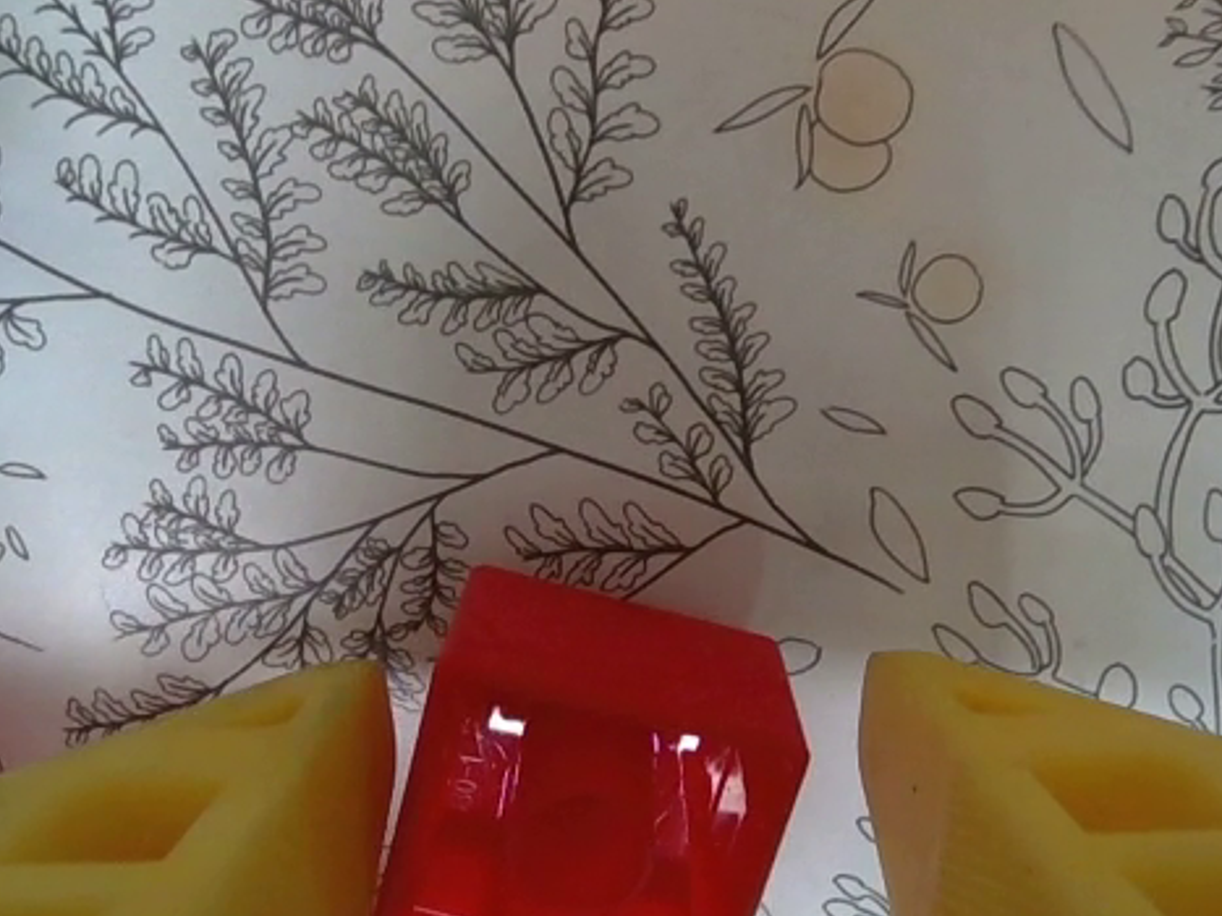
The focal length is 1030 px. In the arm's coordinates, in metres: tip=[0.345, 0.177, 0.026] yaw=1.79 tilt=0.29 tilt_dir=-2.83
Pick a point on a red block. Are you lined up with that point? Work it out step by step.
Red block: at (611, 755)
Going straight down, the gripper lands at: (627, 705)
Error right in the image ≈ -0.002 m
Error up in the image ≈ 0.002 m
Image right, in the arm's axes = (cos(yaw), sin(yaw)) = (cos(1.79), sin(1.79)) = (-0.217, 0.976)
Image up, in the arm's axes = (-sin(yaw), cos(yaw)) = (-0.976, -0.217)
Move = error right * image right + error up * image up = -0.002 * (-0.217, 0.976) + 0.002 * (-0.976, -0.217) = (-0.002, -0.002) m
New position = tip + move = (0.345, 0.177) + (-0.002, -0.002) = (0.343, 0.175) m
Length of the move = sqrt((-0.002)^2 + (-0.002)^2) = 0.003 m
Lined up (within 0.02 m)? 0.003 < 0.02, so yes
